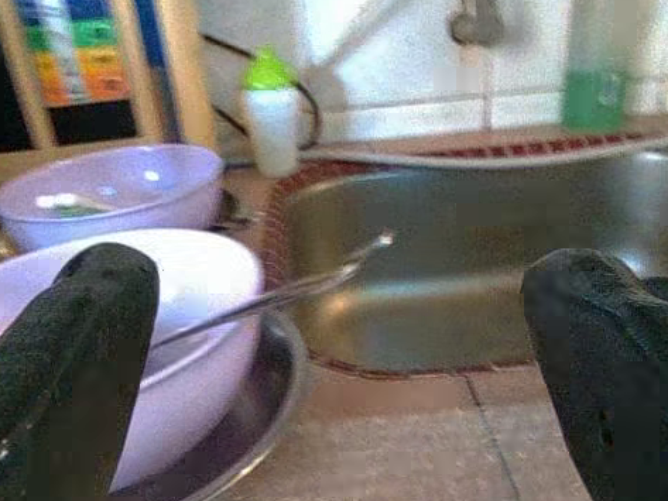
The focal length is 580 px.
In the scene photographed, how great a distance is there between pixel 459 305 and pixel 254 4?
370 mm

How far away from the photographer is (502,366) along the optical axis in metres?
0.266

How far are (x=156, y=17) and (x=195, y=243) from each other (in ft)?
0.777

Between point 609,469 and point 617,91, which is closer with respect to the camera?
point 609,469

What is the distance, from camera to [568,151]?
1.838 feet

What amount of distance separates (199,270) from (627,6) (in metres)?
0.504

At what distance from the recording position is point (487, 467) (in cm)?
21.3

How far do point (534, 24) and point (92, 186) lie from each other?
0.470 metres

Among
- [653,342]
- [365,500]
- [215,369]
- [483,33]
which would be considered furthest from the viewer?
[483,33]

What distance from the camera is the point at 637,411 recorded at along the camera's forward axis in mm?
73

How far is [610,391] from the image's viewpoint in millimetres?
78

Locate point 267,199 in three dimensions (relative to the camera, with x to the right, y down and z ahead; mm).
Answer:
(-58, -44, 489)

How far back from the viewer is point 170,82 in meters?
0.433

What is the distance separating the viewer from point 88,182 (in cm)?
39.8

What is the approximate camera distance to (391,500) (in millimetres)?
203

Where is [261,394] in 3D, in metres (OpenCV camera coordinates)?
(-0.029, 0.057, 0.223)

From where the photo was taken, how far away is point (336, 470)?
0.709ft

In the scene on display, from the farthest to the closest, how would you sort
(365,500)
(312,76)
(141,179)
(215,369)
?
1. (312,76)
2. (141,179)
3. (365,500)
4. (215,369)

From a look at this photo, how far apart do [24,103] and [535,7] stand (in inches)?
19.51

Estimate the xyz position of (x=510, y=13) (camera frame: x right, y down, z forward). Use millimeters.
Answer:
(181, -244, 591)

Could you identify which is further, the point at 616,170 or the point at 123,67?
the point at 616,170

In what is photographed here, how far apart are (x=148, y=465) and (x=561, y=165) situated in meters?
0.493

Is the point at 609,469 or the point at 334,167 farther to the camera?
the point at 334,167
